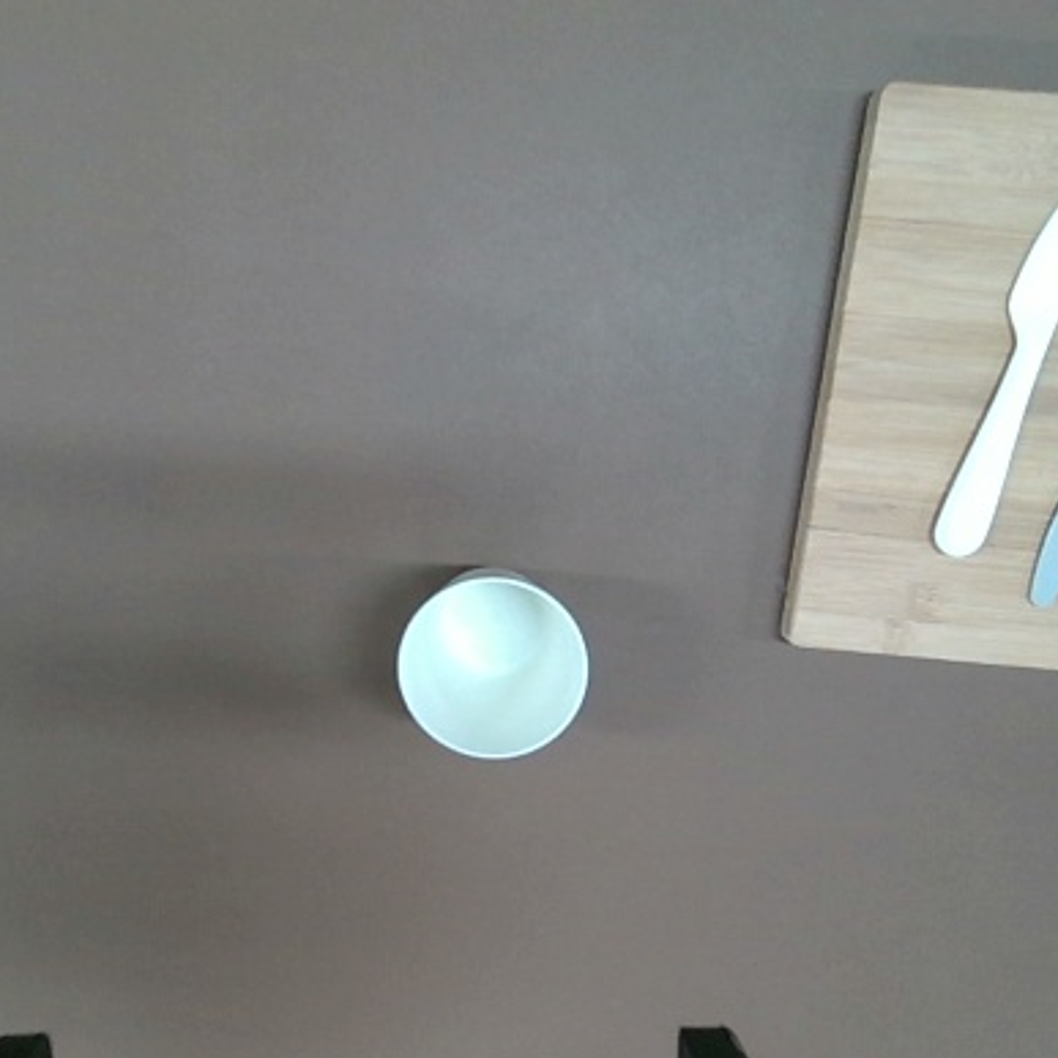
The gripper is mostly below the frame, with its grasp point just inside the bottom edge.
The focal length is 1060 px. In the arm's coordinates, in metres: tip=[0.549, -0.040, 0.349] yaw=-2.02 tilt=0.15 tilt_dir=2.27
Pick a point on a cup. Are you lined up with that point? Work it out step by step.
Cup: at (493, 654)
Where the gripper would land: (447, 608)
Error right in the picture ≈ 0.020 m
Error up in the picture ≈ -0.021 m
Picture right, in the arm's axes = (cos(yaw), sin(yaw)) = (cos(-2.02), sin(-2.02)) = (-0.434, -0.901)
Picture up, in the arm's axes = (-sin(yaw), cos(yaw)) = (0.901, -0.434)
Move = error right × picture right + error up × picture up = 0.020 × (-0.434, -0.901) + (-0.021) × (0.901, -0.434) = (-0.028, -0.009) m
Goal = tip + move = (0.549, -0.040) + (-0.028, -0.009) = (0.521, -0.049) m
Length of the move = √((-0.028)² + (-0.009)²) = 0.029 m
Lined up (within 0.02 m)? 0.029 ≥ 0.02, so no
